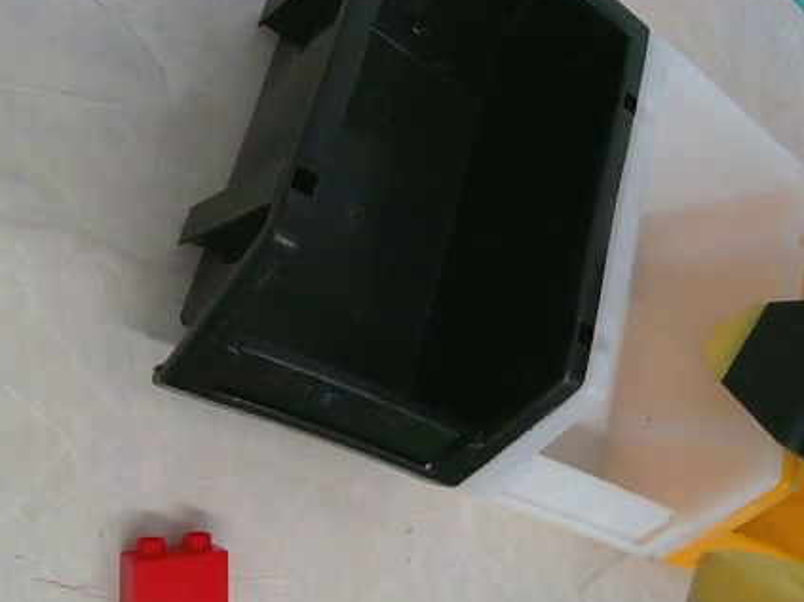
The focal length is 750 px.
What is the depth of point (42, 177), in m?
0.237
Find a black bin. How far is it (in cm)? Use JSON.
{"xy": [472, 196], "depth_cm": 31.4}
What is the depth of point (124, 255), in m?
0.248
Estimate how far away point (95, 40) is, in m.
0.249
